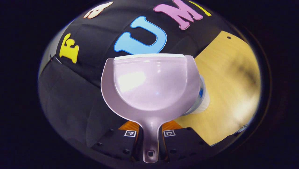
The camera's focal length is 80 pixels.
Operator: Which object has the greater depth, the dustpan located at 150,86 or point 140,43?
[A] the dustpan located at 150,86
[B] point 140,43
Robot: B
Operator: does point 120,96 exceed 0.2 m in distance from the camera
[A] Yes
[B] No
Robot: B
